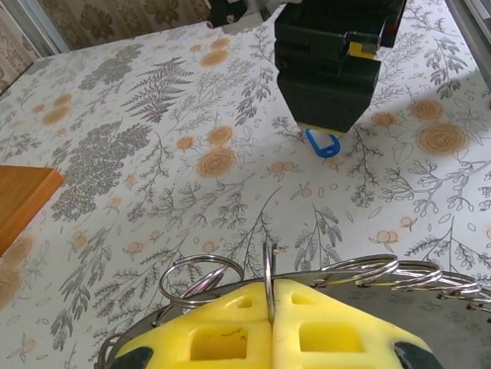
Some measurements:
Do I correct left or right to get aligned with the blue tag at (x=322, y=142)?
right
What forward distance along the tool axis separates the fingertips from the blue tag at (x=322, y=142)? (Unit: millimetres) Leave out the unit.
253
